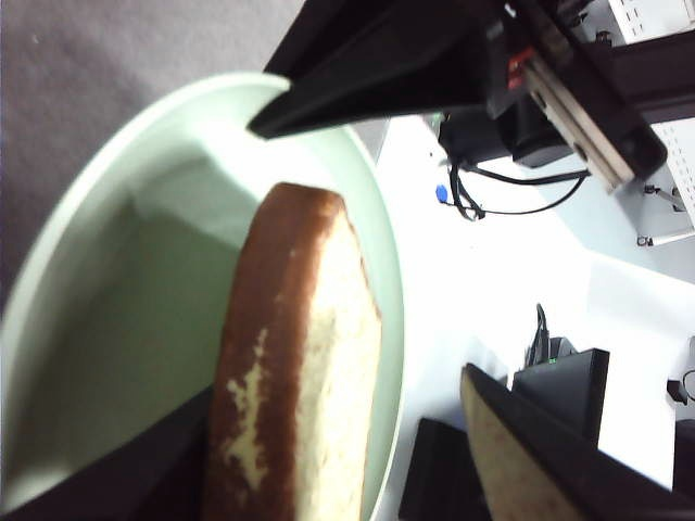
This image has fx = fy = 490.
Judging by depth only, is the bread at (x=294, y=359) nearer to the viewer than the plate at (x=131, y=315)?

Yes.

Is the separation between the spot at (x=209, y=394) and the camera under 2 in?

No.

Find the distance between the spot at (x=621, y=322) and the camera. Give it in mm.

712 mm.

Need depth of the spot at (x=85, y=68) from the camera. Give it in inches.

9.8 in.

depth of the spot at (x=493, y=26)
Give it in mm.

121 mm.

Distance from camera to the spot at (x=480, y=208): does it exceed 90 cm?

No.

